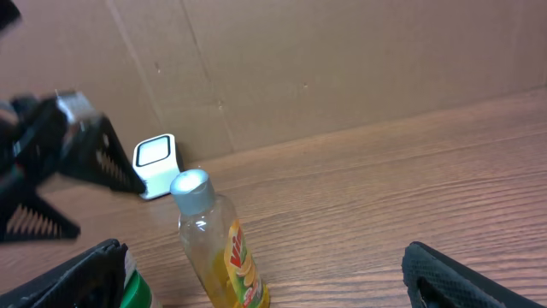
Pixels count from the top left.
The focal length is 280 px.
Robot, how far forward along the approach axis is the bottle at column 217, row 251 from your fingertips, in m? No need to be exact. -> 0.10 meters
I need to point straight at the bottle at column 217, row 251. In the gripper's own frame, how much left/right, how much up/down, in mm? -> 44 millimeters to the left; 93 millimeters down
